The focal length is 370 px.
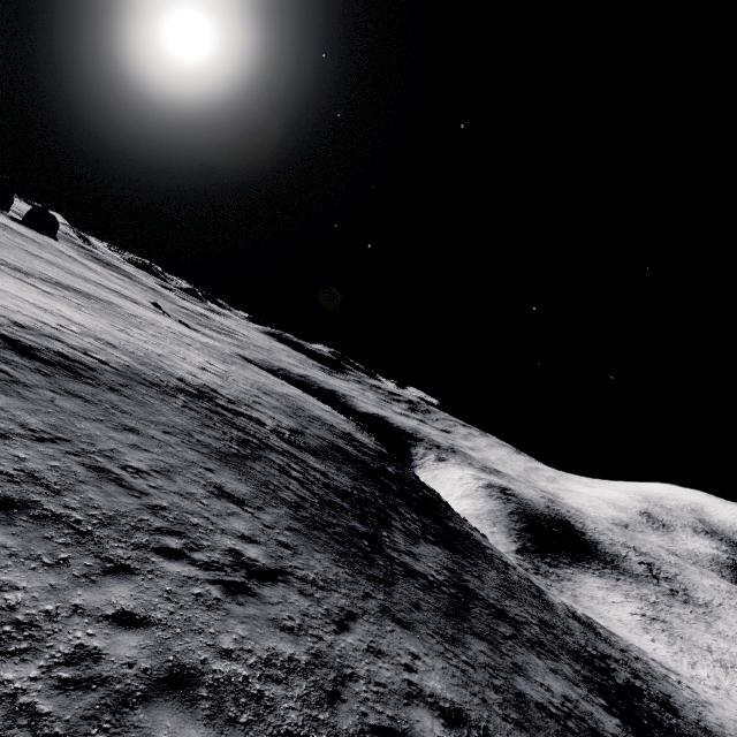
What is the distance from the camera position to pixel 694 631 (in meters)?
61.0

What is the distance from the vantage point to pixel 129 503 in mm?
8156

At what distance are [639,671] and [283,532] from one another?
2839cm

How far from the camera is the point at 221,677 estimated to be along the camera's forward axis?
583 centimetres

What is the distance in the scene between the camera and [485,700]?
1027 cm

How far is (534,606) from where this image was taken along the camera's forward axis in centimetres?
2278

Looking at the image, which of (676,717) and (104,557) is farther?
(676,717)

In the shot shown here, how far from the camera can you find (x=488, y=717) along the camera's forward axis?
31.6ft

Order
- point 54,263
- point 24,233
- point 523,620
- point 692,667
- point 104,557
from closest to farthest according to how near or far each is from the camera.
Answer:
point 104,557, point 523,620, point 54,263, point 692,667, point 24,233

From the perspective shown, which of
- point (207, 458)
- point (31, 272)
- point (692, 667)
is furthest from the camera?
point (692, 667)

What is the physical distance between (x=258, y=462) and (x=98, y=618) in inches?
378

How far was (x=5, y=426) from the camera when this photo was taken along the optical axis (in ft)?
26.6

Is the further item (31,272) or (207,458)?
(31,272)

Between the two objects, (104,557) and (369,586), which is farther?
(369,586)

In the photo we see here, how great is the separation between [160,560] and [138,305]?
139 feet

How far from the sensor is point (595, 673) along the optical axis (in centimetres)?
1927

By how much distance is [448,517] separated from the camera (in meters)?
28.4

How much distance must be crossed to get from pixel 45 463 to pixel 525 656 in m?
18.2

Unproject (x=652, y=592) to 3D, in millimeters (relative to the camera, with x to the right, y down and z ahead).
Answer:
(56137, 44294, 72875)

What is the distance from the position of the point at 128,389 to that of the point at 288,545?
865 cm

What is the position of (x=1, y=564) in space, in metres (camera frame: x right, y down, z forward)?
(-5.28, 2.83, 5.31)

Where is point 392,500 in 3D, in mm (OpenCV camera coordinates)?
(1448, 8090, 22609)

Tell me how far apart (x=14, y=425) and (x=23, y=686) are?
6233 millimetres
